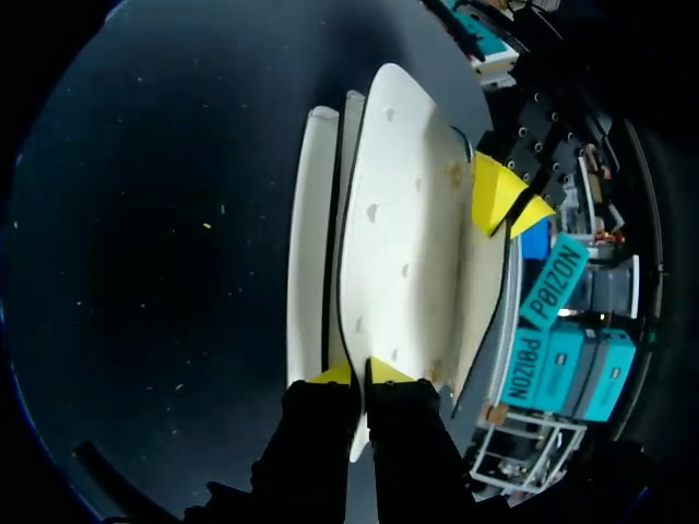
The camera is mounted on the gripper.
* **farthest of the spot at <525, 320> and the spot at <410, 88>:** the spot at <525, 320>
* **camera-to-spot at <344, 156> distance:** 12.9 cm
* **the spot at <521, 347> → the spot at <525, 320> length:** 11.2 cm
